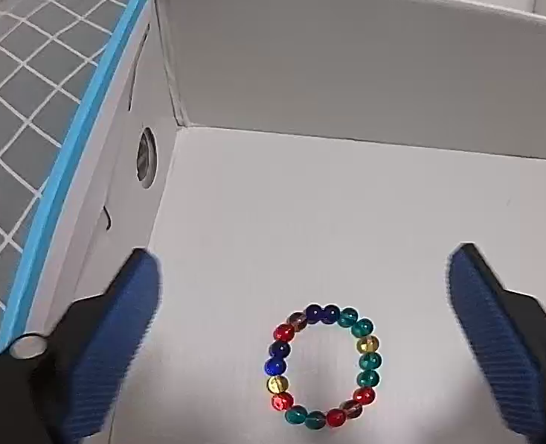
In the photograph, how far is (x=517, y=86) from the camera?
247mm

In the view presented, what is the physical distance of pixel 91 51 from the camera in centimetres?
33.7

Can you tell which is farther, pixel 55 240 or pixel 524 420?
pixel 55 240

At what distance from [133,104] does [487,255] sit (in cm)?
22.6

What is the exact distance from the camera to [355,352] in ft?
0.78

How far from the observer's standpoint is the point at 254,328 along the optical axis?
24.5 centimetres

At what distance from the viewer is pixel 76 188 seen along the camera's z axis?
0.512 ft

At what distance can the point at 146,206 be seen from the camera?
0.26 metres

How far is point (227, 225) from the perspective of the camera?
0.27 meters

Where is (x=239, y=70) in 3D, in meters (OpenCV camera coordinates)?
(-0.021, -0.088, 0.258)

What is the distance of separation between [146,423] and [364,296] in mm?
139

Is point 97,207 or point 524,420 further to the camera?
point 97,207

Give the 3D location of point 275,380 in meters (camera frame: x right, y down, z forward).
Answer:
(0.000, 0.083, 0.228)

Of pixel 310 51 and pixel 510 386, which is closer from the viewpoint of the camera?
pixel 510 386

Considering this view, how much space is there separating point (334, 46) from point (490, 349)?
0.20m

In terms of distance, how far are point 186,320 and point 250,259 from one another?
5.2 centimetres

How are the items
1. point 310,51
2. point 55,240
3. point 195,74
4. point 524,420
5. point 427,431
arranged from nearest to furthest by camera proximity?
point 524,420 → point 55,240 → point 427,431 → point 310,51 → point 195,74

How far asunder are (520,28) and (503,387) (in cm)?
21.2

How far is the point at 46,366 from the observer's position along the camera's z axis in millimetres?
74

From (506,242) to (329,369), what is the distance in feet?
0.47

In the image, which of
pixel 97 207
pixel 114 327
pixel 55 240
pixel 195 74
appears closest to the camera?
pixel 114 327

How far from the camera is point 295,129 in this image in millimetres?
302

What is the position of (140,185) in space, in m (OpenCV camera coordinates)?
(-0.072, -0.018, 0.241)
